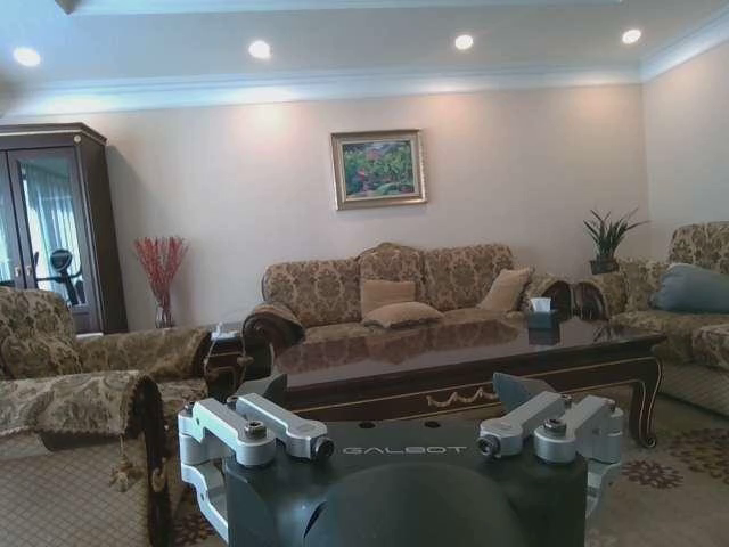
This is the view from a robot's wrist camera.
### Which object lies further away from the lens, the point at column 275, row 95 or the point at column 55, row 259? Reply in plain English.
I'd go with the point at column 275, row 95.

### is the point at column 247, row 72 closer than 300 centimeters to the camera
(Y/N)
N

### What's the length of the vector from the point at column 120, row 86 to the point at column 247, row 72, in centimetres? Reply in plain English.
They're about 101 centimeters apart.

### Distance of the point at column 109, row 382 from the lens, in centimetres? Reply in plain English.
Roughly 137 centimeters from the viewpoint.

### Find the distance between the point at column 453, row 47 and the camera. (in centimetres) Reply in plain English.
Its depth is about 355 centimeters.

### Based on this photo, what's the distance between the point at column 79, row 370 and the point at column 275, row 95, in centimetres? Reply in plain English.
269 centimeters or so.

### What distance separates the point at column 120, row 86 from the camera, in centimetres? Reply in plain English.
Estimated at 354 centimeters.

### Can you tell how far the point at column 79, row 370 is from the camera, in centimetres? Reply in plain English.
Around 197 centimeters.

